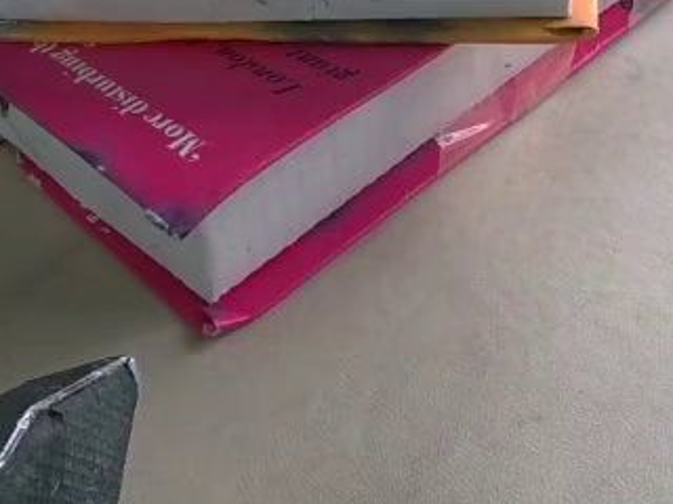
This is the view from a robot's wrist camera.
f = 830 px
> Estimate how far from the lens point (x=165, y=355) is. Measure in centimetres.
Roughly 16.5 centimetres.
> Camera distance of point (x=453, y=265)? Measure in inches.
Roughly 6.9 inches.
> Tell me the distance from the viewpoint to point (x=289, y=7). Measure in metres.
Roughly 0.170 metres.
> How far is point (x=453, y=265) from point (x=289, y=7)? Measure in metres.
Roughly 0.063 metres.
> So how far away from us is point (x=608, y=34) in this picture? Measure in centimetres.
Roughly 22.2 centimetres.
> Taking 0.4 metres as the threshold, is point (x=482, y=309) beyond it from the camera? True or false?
False.
